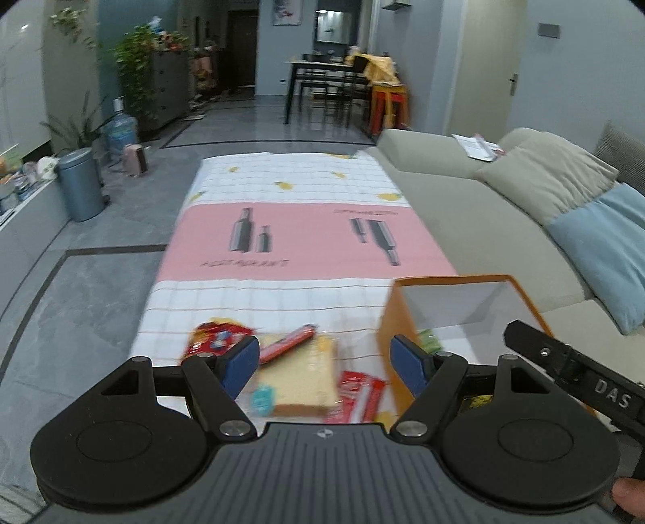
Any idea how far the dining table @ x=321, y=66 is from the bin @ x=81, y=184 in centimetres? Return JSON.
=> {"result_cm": 258.6}
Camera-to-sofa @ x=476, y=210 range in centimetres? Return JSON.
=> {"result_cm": 81.1}
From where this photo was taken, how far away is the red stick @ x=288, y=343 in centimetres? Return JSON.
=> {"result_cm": 36.7}
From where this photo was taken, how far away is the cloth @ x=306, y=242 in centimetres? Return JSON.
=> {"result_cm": 60.8}
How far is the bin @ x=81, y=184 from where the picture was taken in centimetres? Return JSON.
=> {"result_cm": 119.9}
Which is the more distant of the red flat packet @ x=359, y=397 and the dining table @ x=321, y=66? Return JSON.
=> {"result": "dining table"}
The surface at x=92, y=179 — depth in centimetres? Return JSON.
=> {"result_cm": 126.3}
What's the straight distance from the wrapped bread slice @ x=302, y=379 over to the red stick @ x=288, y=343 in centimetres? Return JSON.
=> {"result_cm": 4.9}
